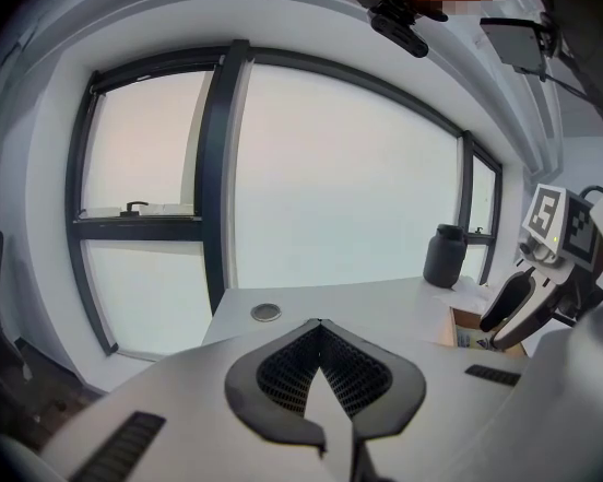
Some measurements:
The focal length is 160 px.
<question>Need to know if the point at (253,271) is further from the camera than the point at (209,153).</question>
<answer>Yes</answer>
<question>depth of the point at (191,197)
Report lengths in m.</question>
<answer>0.629</answer>
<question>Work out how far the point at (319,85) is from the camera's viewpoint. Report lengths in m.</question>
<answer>0.644</answer>
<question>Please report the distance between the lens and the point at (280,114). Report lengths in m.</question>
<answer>0.649</answer>
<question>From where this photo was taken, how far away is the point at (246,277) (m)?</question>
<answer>0.774</answer>
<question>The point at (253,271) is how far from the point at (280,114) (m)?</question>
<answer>0.746</answer>
